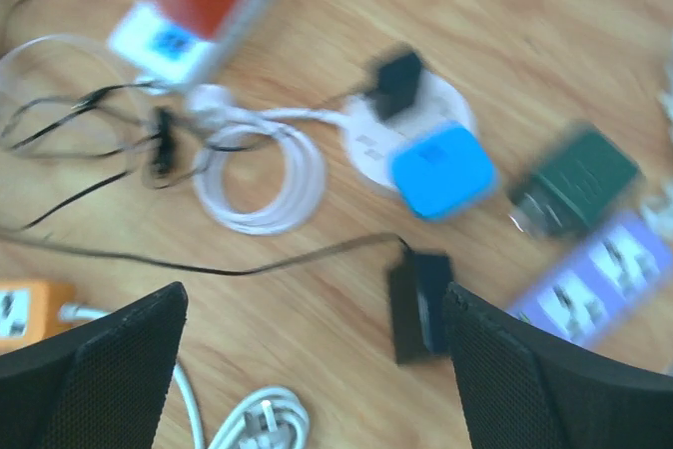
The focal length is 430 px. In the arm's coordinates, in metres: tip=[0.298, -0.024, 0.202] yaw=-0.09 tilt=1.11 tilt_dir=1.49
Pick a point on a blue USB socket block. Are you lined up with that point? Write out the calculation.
Blue USB socket block: pixel (444, 172)
Spot straight below the gripper: (328, 320)
Gap right in the image: about 0.084 m
Gap up in the image: about 0.100 m
Image right, in the arm's axes = (cos(yaw), sin(yaw)) = (cos(-0.09), sin(-0.09)) = (0.996, -0.090)
Image up, in the arm's axes = (-sin(yaw), cos(yaw)) = (0.090, 0.996)
Move = gap right * image right + gap up * image up = 0.084 * (0.996, -0.090) + 0.100 * (0.090, 0.996) = (0.093, 0.092) m
Goal = tip + move = (0.298, -0.024) + (0.093, 0.092) = (0.391, 0.068) m
Distance to move = sqrt(0.093^2 + 0.092^2) = 0.131 m
Lined up (within 0.02 m)? 0.131 >= 0.02, so no
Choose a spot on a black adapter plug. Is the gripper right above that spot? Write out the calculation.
Black adapter plug: pixel (420, 277)
Spot straight below the gripper: (328, 320)
Gap right in the image: about 0.064 m
Gap up in the image: about 0.026 m
Image right, in the arm's axes = (cos(yaw), sin(yaw)) = (cos(-0.09), sin(-0.09)) = (0.996, -0.090)
Image up, in the arm's axes = (-sin(yaw), cos(yaw)) = (0.090, 0.996)
Move = gap right * image right + gap up * image up = 0.064 * (0.996, -0.090) + 0.026 * (0.090, 0.996) = (0.066, 0.020) m
Goal = tip + move = (0.298, -0.024) + (0.066, 0.020) = (0.364, -0.004) m
Distance to move = sqrt(0.066^2 + 0.020^2) = 0.069 m
Lined up (within 0.02 m)? 0.069 >= 0.02, so no
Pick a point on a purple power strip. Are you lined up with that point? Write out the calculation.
Purple power strip: pixel (621, 264)
Spot straight below the gripper: (328, 320)
Gap right in the image: about 0.207 m
Gap up in the image: about 0.036 m
Image right, in the arm's axes = (cos(yaw), sin(yaw)) = (cos(-0.09), sin(-0.09)) = (0.996, -0.090)
Image up, in the arm's axes = (-sin(yaw), cos(yaw)) = (0.090, 0.996)
Move = gap right * image right + gap up * image up = 0.207 * (0.996, -0.090) + 0.036 * (0.090, 0.996) = (0.209, 0.017) m
Goal = tip + move = (0.298, -0.024) + (0.209, 0.017) = (0.507, -0.007) m
Distance to move = sqrt(0.209^2 + 0.017^2) = 0.210 m
Lined up (within 0.02 m)? 0.210 >= 0.02, so no
